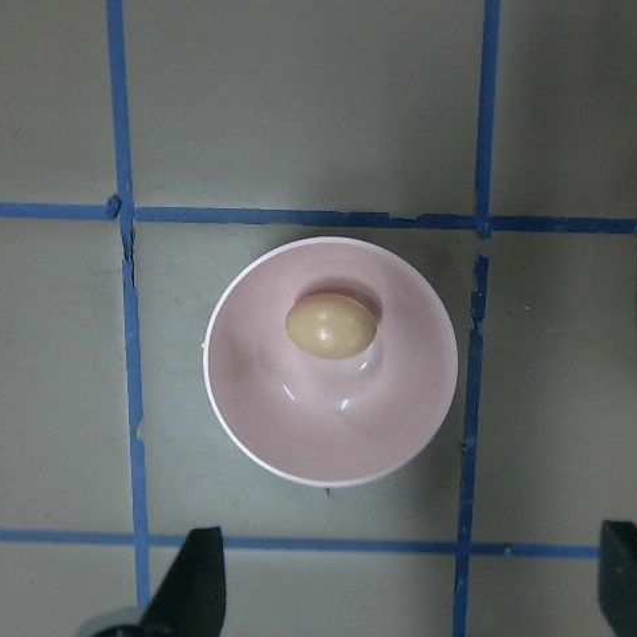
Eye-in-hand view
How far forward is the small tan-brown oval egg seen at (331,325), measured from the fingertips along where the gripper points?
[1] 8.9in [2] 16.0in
1

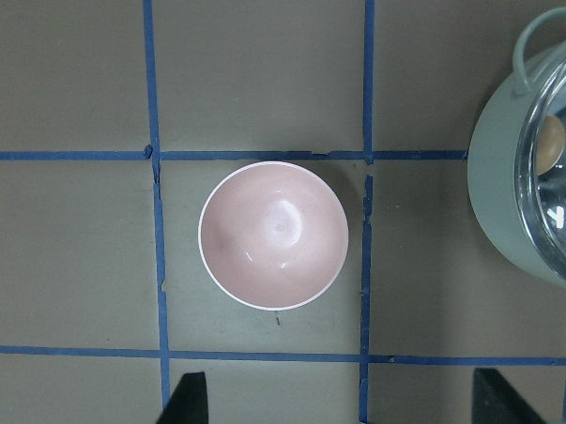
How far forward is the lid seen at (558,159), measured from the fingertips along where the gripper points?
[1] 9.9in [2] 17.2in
1

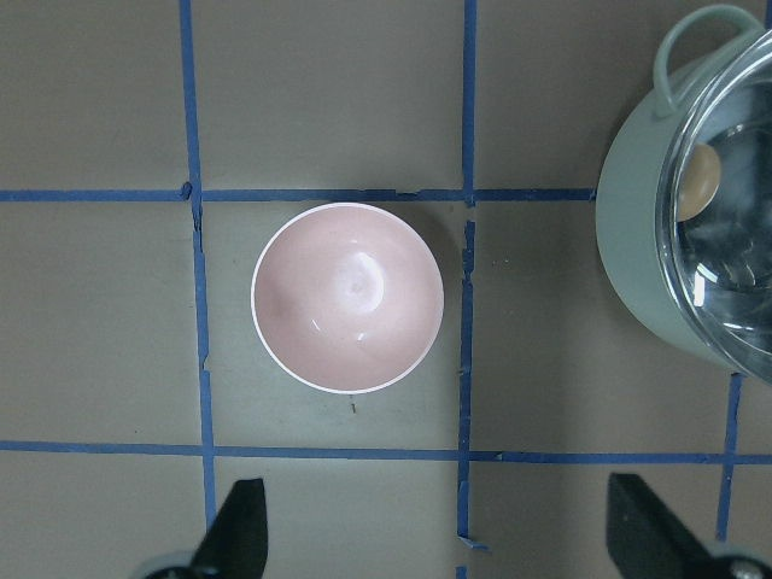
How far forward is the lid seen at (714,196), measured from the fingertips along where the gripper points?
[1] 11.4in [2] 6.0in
1

